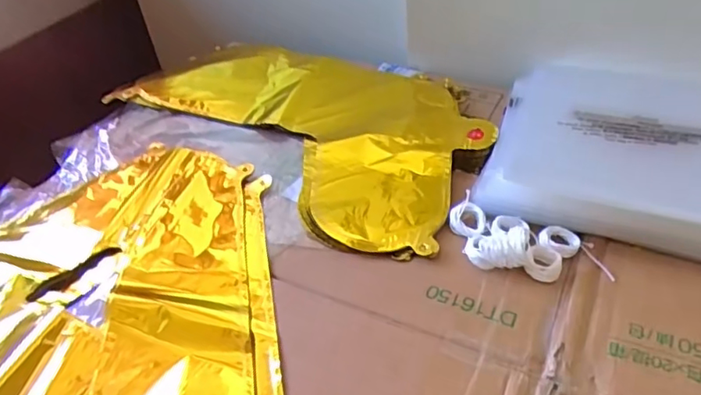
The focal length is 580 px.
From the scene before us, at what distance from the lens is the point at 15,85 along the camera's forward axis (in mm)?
1000

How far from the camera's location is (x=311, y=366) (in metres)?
0.369

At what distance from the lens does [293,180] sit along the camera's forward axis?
522mm

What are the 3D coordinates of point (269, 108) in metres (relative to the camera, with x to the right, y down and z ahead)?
(-0.085, -0.094, 0.608)

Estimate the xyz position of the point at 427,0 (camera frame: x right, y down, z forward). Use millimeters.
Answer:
(88, -225, 658)

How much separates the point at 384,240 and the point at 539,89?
246 mm

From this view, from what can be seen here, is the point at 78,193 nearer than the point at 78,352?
No

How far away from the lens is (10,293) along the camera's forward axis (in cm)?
44.6

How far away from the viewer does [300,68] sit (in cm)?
67.1

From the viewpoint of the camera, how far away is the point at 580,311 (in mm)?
391

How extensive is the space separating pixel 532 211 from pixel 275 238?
0.206 metres

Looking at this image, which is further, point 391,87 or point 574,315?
point 391,87

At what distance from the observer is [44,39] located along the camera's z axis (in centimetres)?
102.7

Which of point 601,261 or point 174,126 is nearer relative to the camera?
point 601,261

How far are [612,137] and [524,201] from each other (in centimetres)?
11.1

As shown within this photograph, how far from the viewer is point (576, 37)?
2.392 feet

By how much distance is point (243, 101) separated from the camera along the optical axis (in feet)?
2.130

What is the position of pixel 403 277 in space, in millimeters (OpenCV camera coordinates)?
(39, 59, 426)

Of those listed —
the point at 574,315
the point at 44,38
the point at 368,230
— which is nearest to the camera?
the point at 574,315

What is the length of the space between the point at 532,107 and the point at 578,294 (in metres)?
0.210

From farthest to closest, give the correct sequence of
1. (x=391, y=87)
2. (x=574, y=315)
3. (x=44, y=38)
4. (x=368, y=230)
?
(x=44, y=38), (x=391, y=87), (x=368, y=230), (x=574, y=315)

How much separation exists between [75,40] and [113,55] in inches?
3.84

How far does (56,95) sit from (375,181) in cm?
83.9
